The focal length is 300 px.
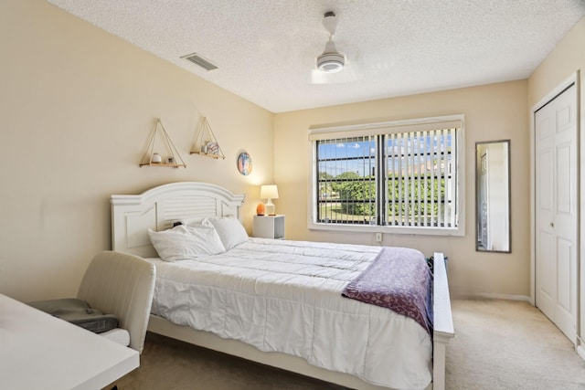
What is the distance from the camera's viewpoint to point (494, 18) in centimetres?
230

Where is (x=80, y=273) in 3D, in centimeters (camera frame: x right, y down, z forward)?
(-161, 60, 232)

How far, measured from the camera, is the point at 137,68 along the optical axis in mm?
2756

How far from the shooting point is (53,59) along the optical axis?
2168 millimetres

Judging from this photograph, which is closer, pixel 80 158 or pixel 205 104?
pixel 80 158

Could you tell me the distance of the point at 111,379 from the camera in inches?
32.0

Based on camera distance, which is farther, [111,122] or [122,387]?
[111,122]

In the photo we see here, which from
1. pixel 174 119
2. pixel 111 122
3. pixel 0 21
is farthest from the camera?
pixel 174 119

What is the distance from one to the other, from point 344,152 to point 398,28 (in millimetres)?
2201

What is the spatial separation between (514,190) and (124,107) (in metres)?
4.21

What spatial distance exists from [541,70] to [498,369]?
2.88 m

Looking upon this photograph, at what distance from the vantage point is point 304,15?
2221mm

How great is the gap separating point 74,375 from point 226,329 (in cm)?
133

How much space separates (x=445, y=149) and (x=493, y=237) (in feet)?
3.99

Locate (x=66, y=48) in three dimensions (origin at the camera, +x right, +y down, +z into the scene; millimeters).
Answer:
(-1663, -1075, 2240)

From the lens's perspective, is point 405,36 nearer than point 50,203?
No

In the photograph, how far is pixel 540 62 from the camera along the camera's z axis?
3074 millimetres

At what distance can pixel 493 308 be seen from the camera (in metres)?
3.32

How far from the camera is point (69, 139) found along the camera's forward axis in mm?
2254

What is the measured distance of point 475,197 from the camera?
374 cm

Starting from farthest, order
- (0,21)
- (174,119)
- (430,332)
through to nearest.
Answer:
1. (174,119)
2. (0,21)
3. (430,332)

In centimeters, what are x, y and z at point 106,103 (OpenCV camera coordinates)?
(-153, -75, 251)

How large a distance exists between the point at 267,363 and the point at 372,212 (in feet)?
9.25
